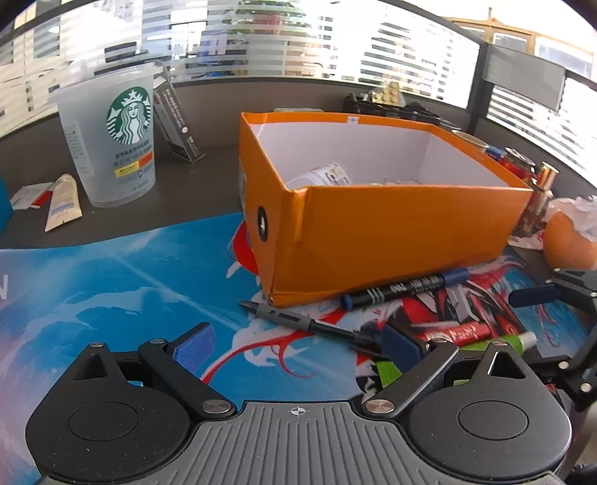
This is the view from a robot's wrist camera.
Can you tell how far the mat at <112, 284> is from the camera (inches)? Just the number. 8.3
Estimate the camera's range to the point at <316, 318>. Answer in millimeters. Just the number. 209
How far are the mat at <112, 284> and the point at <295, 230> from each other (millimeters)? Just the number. 179
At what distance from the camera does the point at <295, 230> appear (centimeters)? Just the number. 16.3
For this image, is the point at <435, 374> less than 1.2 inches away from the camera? Nope.
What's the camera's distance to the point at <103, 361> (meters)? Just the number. 0.068
